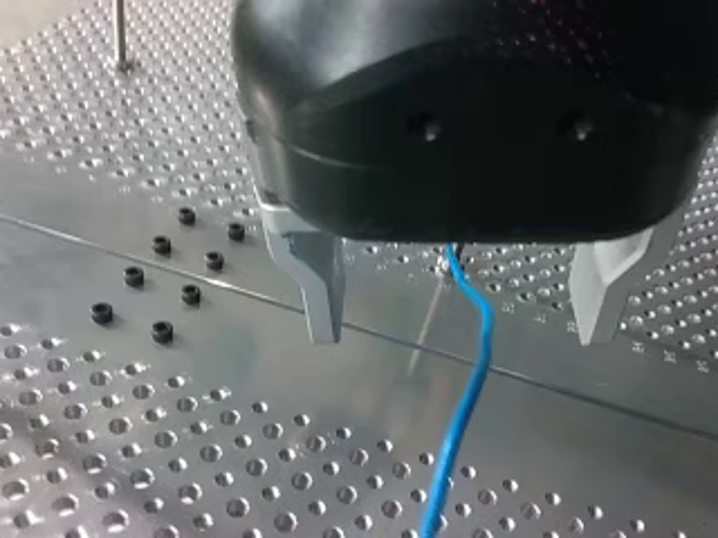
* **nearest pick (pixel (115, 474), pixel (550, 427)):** pixel (115, 474)
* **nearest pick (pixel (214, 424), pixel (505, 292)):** pixel (214, 424)
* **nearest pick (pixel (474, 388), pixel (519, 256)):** pixel (474, 388)
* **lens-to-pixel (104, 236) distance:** 38.6 centimetres
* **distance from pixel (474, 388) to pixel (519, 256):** 13.2 centimetres
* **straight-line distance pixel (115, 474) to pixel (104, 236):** 15.3 centimetres
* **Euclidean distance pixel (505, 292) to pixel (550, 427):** 10.2 centimetres
